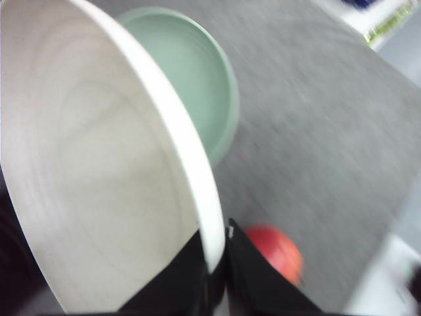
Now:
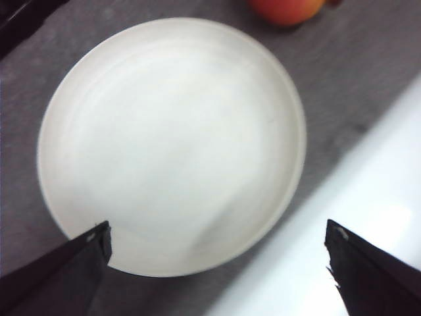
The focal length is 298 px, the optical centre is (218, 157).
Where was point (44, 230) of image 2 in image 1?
out of view
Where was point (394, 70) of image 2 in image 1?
out of view
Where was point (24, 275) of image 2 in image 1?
on the gripper
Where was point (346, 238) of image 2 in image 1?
on the gripper
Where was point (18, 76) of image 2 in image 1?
out of view
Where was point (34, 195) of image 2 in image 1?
out of view
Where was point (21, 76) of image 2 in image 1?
out of view
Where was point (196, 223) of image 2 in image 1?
out of view
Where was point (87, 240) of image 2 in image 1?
on the gripper
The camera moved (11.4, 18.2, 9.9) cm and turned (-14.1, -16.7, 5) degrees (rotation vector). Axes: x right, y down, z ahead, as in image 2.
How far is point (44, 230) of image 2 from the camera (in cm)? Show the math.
Same point in image 1: out of view, so can't triangulate
Estimated depth ≈ 24.2 cm
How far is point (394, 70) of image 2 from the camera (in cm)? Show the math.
Same point in image 1: out of view, so can't triangulate
Estimated depth ≈ 26.3 cm
